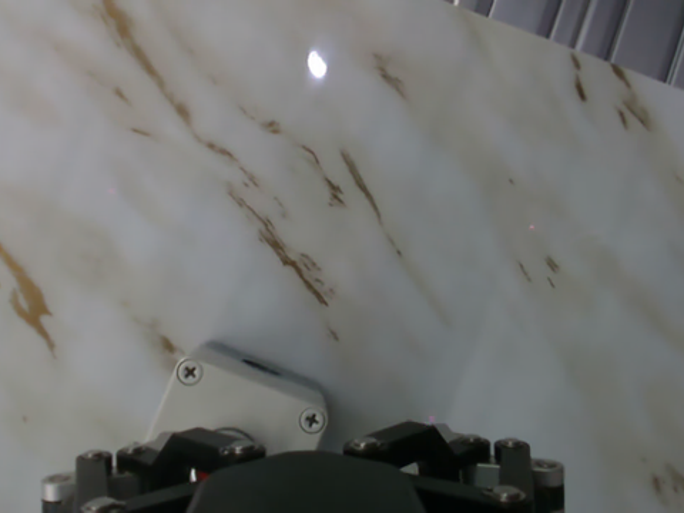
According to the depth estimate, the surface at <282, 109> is 14.9 inches from the camera.
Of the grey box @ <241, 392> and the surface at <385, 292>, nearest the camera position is the grey box @ <241, 392>.
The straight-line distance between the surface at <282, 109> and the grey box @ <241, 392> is 6.9 inches.
